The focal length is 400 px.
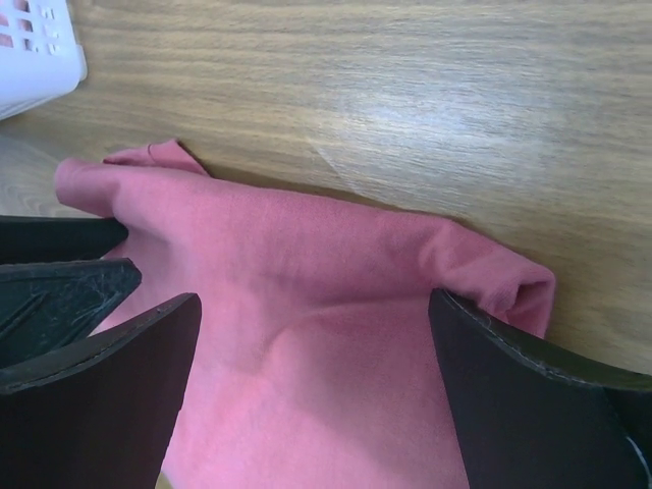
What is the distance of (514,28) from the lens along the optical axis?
0.121 metres

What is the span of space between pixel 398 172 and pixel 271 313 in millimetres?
86

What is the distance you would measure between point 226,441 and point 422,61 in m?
0.197

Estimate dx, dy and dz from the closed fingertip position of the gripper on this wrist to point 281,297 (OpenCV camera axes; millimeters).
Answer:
(-16, 4, 34)

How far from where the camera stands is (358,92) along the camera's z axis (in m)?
0.158

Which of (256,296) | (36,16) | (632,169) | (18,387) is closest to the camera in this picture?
(18,387)

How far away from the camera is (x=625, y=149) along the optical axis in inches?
4.41

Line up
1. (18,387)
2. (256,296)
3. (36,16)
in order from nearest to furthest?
(18,387) < (256,296) < (36,16)

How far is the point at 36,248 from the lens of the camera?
0.226 meters

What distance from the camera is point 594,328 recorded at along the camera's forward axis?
0.127 metres

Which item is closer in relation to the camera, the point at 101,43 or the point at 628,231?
the point at 628,231

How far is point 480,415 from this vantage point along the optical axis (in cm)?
10.2

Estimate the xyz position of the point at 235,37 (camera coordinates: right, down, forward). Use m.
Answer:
(-0.044, -0.100, 0.190)

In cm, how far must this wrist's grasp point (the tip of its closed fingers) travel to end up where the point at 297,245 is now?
3.1

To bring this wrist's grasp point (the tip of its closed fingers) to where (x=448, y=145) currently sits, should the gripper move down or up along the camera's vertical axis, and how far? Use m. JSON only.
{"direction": "up", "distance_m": 0.055}

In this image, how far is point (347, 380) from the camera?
0.159 meters

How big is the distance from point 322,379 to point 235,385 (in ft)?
0.199

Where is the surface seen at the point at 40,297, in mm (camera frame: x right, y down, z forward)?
(-113, 20, 156)

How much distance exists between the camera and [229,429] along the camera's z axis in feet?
0.673

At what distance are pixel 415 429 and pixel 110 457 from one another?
99 mm

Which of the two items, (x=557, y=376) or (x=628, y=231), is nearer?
(x=557, y=376)

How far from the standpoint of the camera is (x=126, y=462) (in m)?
0.095

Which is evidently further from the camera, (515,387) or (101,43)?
(101,43)

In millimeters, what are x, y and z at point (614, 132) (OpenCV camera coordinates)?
(81, -32, 113)

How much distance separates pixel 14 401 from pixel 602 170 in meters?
0.147

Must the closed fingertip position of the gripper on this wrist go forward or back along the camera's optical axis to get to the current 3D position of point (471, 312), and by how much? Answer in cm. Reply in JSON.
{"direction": "back", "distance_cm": 3.3}
